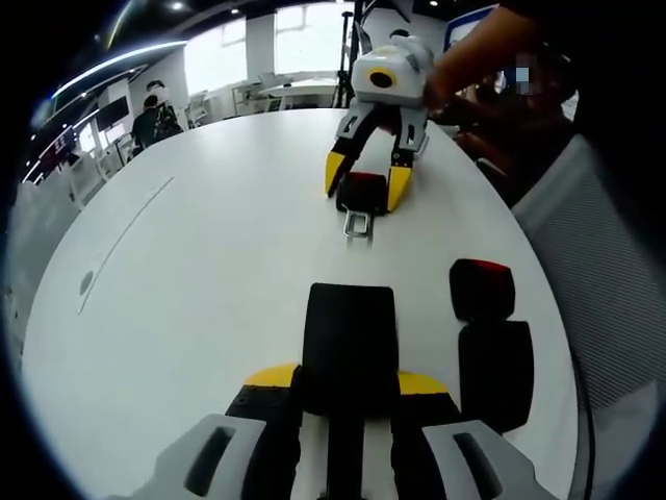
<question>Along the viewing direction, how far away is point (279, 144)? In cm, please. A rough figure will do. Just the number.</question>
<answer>35</answer>
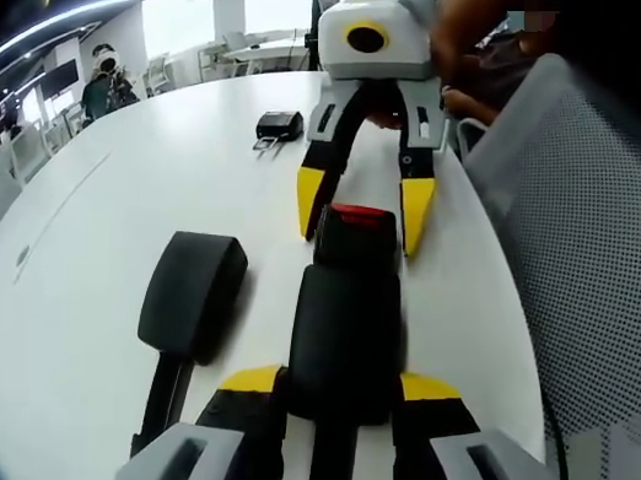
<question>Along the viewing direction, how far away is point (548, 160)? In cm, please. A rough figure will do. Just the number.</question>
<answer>16</answer>
